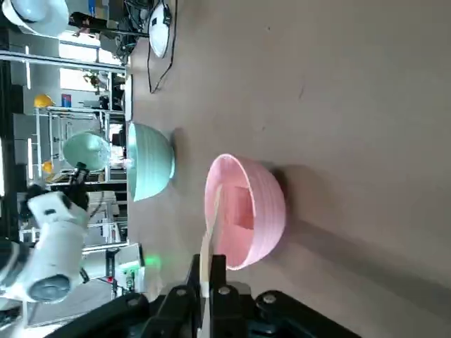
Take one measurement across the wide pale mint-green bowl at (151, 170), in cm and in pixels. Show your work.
Actual size ≈ 16.5 cm
Opposite edges: (150, 127), (150, 196)
Apparent size = 196 − 127 = 69 px
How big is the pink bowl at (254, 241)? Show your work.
Actual size ≈ 10.1 cm
Opposite edges: (245, 158), (245, 266)
Apparent size = 266 − 158 = 108 px
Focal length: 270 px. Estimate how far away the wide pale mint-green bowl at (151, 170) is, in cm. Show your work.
Distance from the camera = focal length × actual size ÷ apparent size = 270 × 16.5 ÷ 69 = 64.6 cm
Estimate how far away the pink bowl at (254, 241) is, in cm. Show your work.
Distance from the camera = focal length × actual size ÷ apparent size = 270 × 10.1 ÷ 108 = 25.2 cm
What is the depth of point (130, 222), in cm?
166.6
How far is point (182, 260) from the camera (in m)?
0.648
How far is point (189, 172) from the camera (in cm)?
57.9
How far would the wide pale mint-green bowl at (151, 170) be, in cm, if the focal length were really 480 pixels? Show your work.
Distance from the camera = focal length × actual size ÷ apparent size = 480 × 16.5 ÷ 69 = 114.8 cm
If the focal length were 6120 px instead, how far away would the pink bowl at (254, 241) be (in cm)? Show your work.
Distance from the camera = focal length × actual size ÷ apparent size = 6120 × 10.1 ÷ 108 = 572.3 cm
